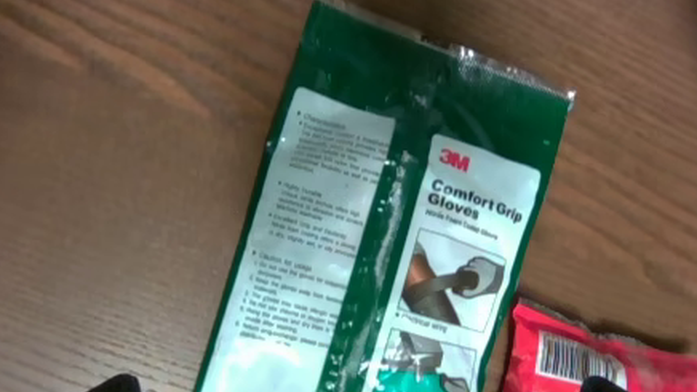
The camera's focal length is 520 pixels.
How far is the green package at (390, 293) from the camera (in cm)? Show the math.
Actual span ≈ 13.1 cm
Opposite edges: (237, 249), (499, 325)
Span in the image = √((499 − 237)² + (325 − 249)²) = 273 px
Depth = focal length × actual span / span in the image = 520 × 13.1 / 273 = 25.0 cm
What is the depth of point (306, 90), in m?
0.24
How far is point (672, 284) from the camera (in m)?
0.29
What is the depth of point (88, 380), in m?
0.23
